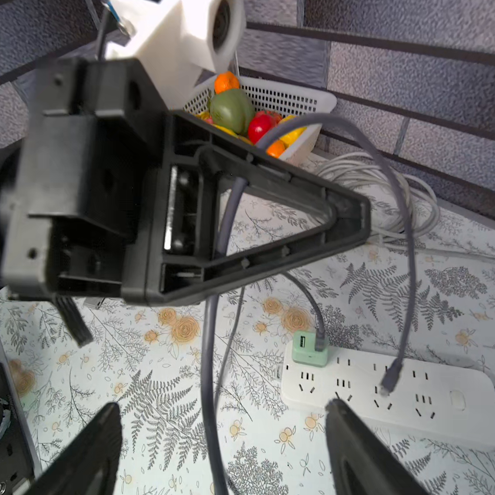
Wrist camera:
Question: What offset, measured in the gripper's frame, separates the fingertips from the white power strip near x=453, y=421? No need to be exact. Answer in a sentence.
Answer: It needs 25cm right, 20cm down and 14cm forward.

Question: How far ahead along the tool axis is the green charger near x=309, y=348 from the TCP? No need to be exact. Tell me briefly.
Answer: About 20cm along the axis.

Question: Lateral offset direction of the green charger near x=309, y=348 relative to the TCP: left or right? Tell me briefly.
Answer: Right for the green charger near x=309, y=348.

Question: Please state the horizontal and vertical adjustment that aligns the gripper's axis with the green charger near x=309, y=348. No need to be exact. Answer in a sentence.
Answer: You'd move 10cm right and 16cm down.

